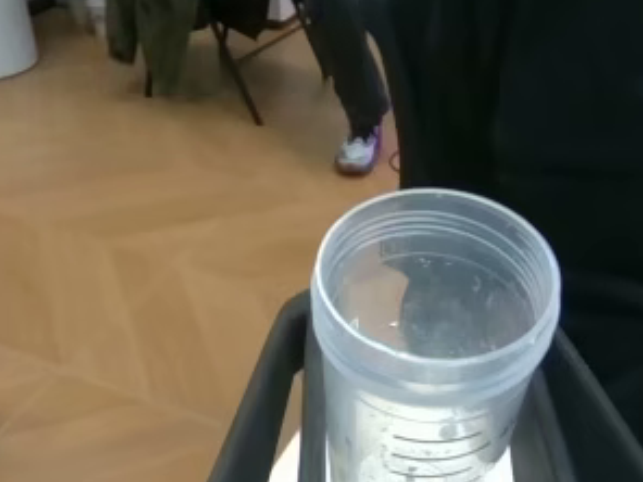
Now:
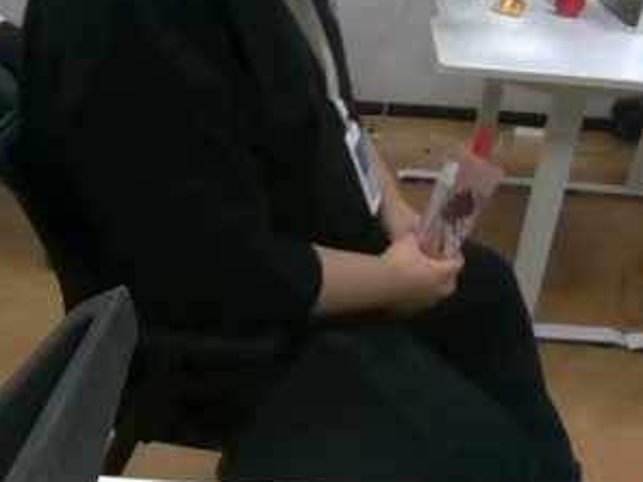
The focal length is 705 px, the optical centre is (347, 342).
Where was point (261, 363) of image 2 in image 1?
out of view
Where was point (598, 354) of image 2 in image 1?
out of view
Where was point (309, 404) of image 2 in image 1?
out of view
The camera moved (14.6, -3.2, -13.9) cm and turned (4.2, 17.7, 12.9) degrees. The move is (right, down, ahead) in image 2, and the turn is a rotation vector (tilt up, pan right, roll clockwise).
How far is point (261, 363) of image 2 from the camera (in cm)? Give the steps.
In image 1: out of view, so can't triangulate
Depth ≈ 75.4 cm
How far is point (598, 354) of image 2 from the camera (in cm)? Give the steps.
In image 1: out of view, so can't triangulate
Depth ≈ 182.4 cm
